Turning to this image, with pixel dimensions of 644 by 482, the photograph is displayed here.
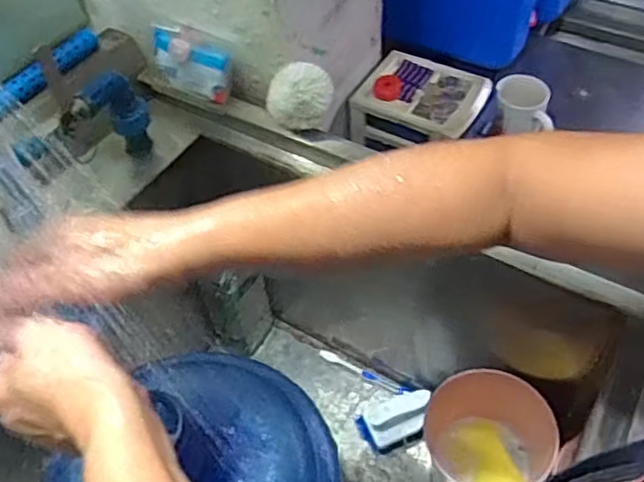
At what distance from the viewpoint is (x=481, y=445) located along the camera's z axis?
81.8 centimetres

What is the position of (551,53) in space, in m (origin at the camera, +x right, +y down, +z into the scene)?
(0.422, -0.345, 1.167)

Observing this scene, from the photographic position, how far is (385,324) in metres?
0.994

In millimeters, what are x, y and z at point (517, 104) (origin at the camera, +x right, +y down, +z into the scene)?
(288, -201, 938)

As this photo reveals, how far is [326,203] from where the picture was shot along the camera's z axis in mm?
394

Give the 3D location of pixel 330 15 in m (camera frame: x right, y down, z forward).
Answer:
(0.010, -0.276, 0.776)

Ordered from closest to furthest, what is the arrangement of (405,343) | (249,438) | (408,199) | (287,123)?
(408,199)
(249,438)
(287,123)
(405,343)

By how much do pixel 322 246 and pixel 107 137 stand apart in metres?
0.450

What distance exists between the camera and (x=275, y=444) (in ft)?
1.724

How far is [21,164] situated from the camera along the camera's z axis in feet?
2.062

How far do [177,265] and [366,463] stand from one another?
1.987ft

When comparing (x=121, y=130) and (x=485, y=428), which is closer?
(x=121, y=130)

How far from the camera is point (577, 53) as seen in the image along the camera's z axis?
1168mm

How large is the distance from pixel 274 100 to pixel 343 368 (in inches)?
17.91

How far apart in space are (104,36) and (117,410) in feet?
1.896

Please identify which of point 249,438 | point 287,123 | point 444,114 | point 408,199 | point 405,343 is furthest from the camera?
point 405,343

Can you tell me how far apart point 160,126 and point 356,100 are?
0.268 meters

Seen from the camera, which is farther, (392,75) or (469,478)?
(392,75)

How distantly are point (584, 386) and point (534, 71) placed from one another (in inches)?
25.49

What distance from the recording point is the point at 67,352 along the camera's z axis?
36.1cm

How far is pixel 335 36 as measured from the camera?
0.816m

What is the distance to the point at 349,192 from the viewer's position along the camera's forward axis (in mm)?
396

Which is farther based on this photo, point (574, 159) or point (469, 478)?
point (469, 478)
